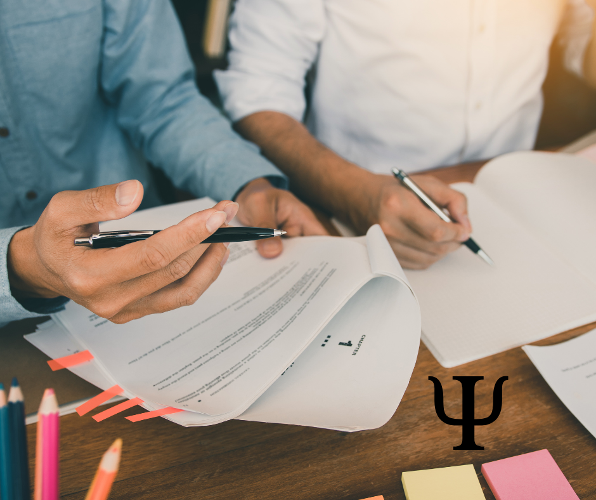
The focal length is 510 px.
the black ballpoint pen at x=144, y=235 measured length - 136 millimeters
